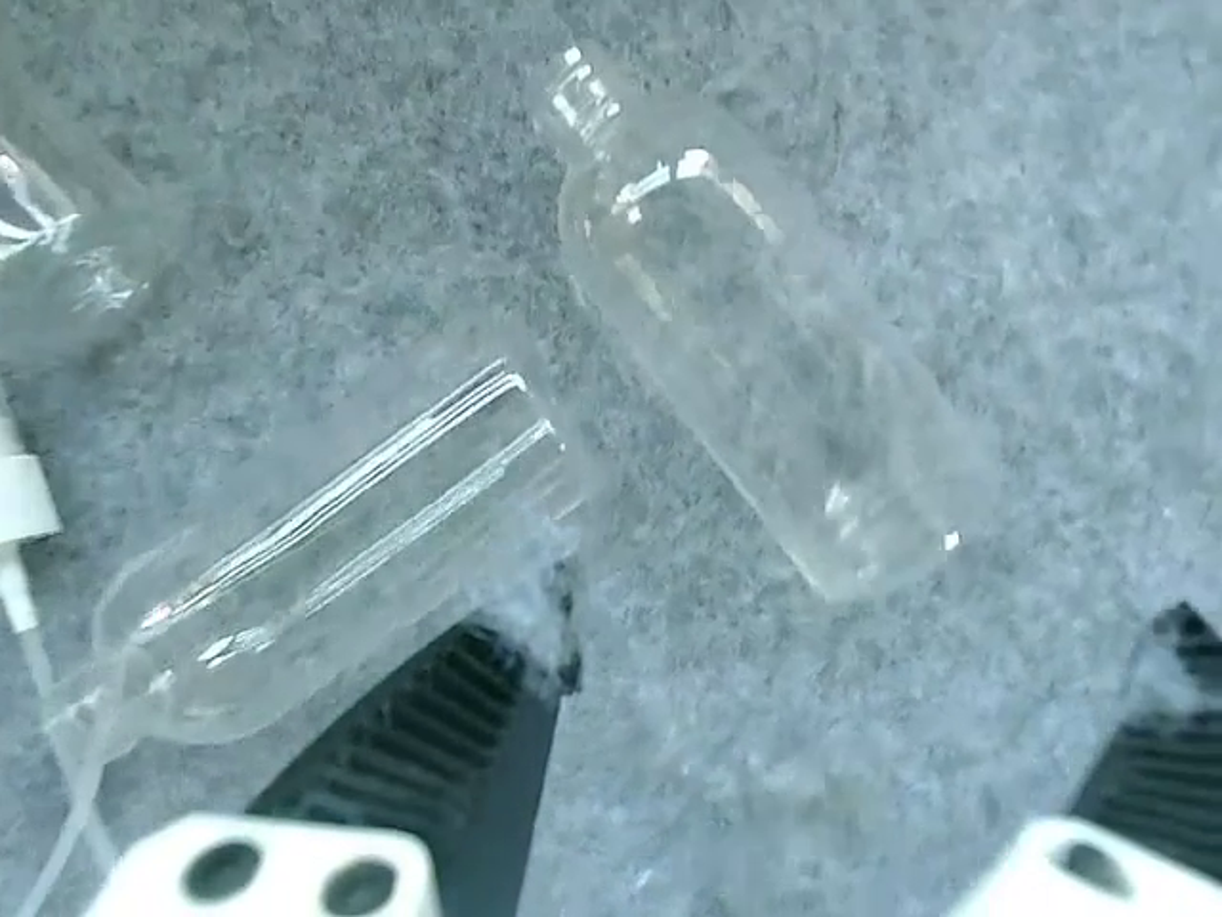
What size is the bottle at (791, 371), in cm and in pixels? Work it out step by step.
True span ~ 13.4 cm
Edges: (552, 70), (941, 559)
Apparent span = sqrt((941 - 552)**2 + (559 - 70)**2) = 625 px
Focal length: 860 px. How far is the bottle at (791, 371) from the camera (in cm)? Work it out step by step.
Depth = focal length * true span / apparent span = 860 * 13.4 / 625 = 18.4 cm
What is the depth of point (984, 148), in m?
0.185
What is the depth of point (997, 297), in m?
0.187
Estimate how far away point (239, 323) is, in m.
0.181
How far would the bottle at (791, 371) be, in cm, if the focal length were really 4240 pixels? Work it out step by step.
Depth = focal length * true span / apparent span = 4240 * 13.4 / 625 = 90.9 cm
